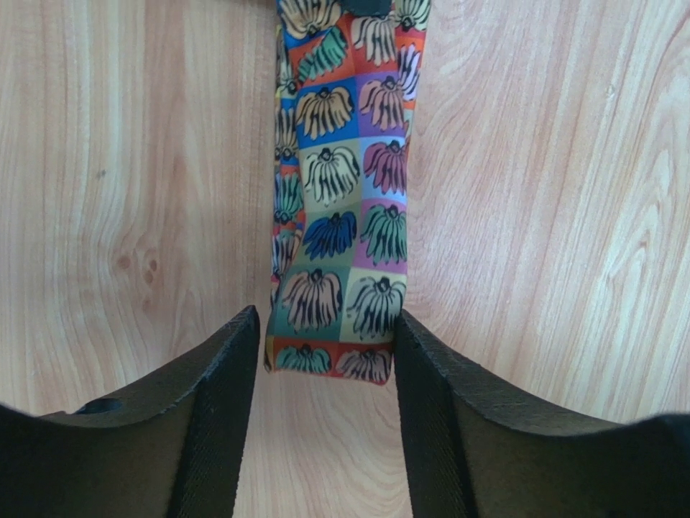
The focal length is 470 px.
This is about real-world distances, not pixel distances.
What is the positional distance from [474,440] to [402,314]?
72 mm

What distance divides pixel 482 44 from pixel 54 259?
0.177 metres

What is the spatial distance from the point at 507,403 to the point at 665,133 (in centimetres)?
14.8

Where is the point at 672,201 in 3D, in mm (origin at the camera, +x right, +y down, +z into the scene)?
(124, -22, 180)

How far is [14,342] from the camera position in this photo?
7.23 inches

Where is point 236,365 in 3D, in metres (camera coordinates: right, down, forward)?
(-0.026, 0.025, 0.110)

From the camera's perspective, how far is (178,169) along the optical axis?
0.170 metres

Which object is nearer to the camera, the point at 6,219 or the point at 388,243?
the point at 388,243

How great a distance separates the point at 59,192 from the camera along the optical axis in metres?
0.170

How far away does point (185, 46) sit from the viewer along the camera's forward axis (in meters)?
0.159

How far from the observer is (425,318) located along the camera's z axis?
0.617 feet

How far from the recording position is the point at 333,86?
14.7cm

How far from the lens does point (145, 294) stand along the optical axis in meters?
0.181

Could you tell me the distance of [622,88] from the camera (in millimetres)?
169

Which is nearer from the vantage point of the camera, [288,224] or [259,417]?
[288,224]

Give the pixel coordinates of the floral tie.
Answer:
(342, 184)

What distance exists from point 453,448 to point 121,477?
0.170ft
